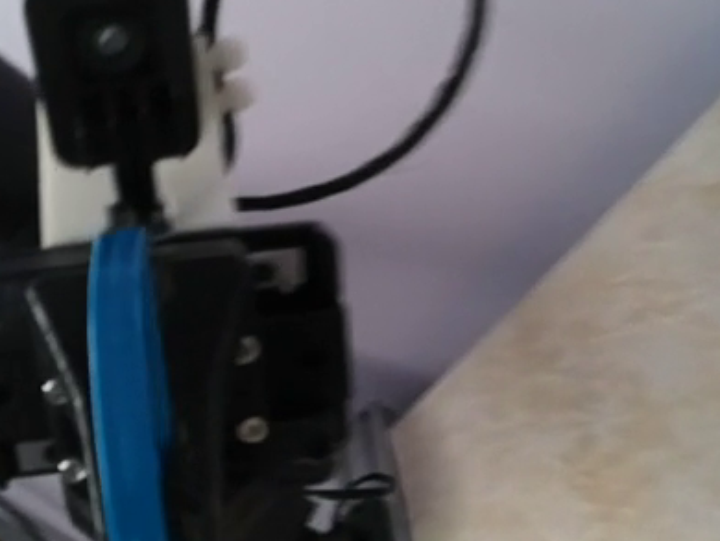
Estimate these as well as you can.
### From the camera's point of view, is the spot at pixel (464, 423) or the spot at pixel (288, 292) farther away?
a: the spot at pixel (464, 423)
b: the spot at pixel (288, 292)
a

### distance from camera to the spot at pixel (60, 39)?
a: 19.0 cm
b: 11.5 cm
a

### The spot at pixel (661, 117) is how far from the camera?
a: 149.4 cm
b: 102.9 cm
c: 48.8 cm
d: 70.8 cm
d

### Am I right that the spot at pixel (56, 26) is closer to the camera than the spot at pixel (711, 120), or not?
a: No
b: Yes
b

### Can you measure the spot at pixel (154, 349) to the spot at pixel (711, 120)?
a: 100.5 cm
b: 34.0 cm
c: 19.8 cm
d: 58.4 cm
d

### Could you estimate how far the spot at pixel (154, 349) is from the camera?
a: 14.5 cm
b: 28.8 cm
a

